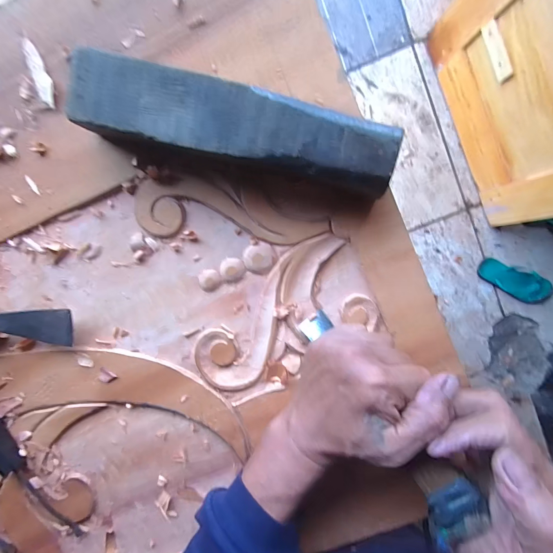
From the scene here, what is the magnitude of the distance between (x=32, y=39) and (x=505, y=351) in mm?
1514

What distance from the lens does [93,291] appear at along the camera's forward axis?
304 mm

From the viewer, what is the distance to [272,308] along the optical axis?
0.957 ft

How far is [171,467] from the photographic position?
31.8 centimetres

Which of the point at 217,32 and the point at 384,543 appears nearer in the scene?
the point at 217,32

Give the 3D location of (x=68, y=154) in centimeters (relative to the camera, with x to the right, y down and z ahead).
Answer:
(-19.1, -11.3, 28.8)

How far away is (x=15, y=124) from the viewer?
28.6cm

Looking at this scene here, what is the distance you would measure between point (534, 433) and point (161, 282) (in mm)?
1573

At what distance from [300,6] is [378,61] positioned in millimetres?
1025

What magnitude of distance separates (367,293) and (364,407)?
0.351 ft

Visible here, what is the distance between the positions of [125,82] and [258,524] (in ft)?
1.18

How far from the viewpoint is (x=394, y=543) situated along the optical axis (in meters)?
0.30

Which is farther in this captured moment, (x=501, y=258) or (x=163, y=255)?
(x=501, y=258)

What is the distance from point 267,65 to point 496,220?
1.13m

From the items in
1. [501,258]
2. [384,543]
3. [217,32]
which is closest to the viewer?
[217,32]

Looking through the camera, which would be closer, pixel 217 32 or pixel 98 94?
pixel 98 94

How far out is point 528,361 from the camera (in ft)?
3.92

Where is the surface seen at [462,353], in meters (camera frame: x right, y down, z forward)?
(0.719, 0.299, 1.209)

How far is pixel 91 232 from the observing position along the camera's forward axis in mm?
298

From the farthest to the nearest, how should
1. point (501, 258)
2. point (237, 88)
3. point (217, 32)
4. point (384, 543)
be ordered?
point (501, 258) → point (384, 543) → point (217, 32) → point (237, 88)

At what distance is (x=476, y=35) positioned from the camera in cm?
88.3

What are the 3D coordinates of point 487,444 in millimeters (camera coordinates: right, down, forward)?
(132, 105, 196)

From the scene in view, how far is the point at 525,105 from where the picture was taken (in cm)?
85.0
